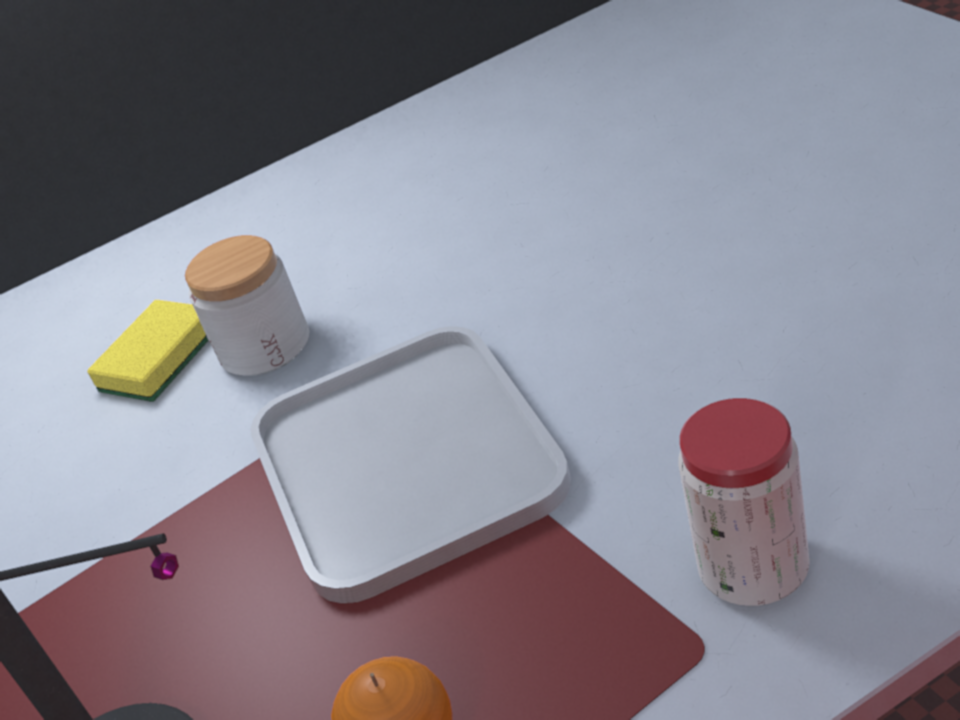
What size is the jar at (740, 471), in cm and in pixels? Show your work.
Physical size ≈ 13.3 cm
Edges: (728, 399), (762, 604)
Size in the image = √((762 - 728)² + (604 - 399)²) = 208 px
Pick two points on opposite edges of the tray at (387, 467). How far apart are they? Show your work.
Physical size ≈ 20.3 cm
Edges: (283, 516), (527, 403)
Size in the image = √((527 - 283)² + (516 - 403)²) = 269 px
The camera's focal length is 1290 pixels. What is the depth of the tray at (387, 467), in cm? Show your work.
Depth = focal length · physical size / size in the image = 1290 · 20.3 / 269 = 97.3 cm
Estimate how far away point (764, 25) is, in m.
1.40
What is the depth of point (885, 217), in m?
1.09
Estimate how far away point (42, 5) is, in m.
1.22
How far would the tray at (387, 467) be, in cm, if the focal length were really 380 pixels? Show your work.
Depth = focal length · physical size / size in the image = 380 · 20.3 / 269 = 28.7 cm
